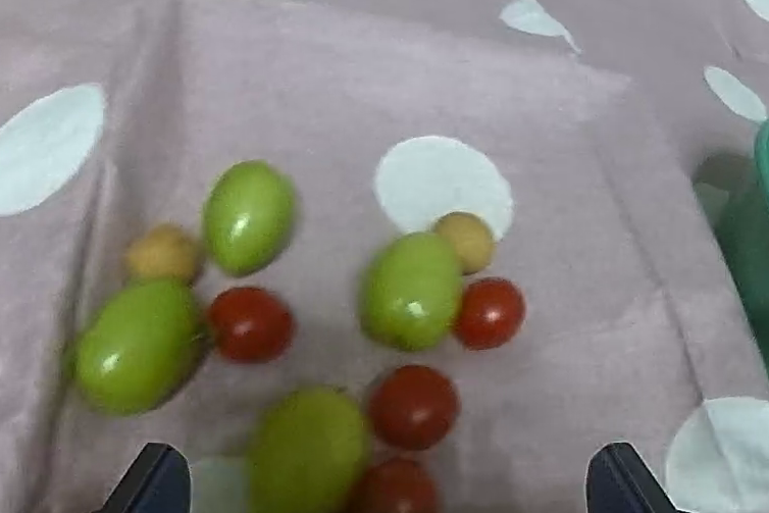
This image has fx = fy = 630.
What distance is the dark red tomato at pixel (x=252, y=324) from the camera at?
0.208 m
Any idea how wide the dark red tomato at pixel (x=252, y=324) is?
0.029 m
